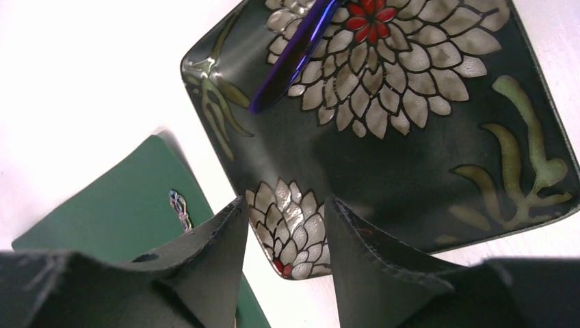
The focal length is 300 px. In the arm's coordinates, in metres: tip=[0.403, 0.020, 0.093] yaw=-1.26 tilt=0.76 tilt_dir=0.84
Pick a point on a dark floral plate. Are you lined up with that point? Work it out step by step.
Dark floral plate: at (412, 128)
Where the gripper would land if lowered straight down: (332, 169)
Error right in the image: about 0.051 m
Error up in the image: about 0.032 m
Image right, in the arm's axes = (cos(yaw), sin(yaw)) = (cos(-1.26), sin(-1.26)) = (0.306, -0.952)
Image up, in the arm's axes = (-sin(yaw), cos(yaw)) = (0.952, 0.306)
Move = error right * image right + error up * image up = 0.051 * (0.306, -0.952) + 0.032 * (0.952, 0.306) = (0.046, -0.039) m
Goal = tip + move = (0.403, 0.020) + (0.046, -0.039) = (0.449, -0.019) m
Length of the move = sqrt(0.046^2 + (-0.039)^2) = 0.060 m
Lined up (within 0.02 m)? 0.060 >= 0.02, so no
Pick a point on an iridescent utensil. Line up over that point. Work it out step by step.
Iridescent utensil: at (295, 57)
Where the gripper would land if lowered straight down: (332, 169)
Error right in the image: about -0.025 m
Error up in the image: about 0.076 m
Image right, in the arm's axes = (cos(yaw), sin(yaw)) = (cos(-1.26), sin(-1.26)) = (0.306, -0.952)
Image up, in the arm's axes = (-sin(yaw), cos(yaw)) = (0.952, 0.306)
Move = error right * image right + error up * image up = -0.025 * (0.306, -0.952) + 0.076 * (0.952, 0.306) = (0.065, 0.047) m
Goal = tip + move = (0.403, 0.020) + (0.065, 0.047) = (0.468, 0.067) m
Length of the move = sqrt(0.065^2 + 0.047^2) = 0.080 m
Lined up to begin with (within 0.02 m)? 0.080 >= 0.02, so no
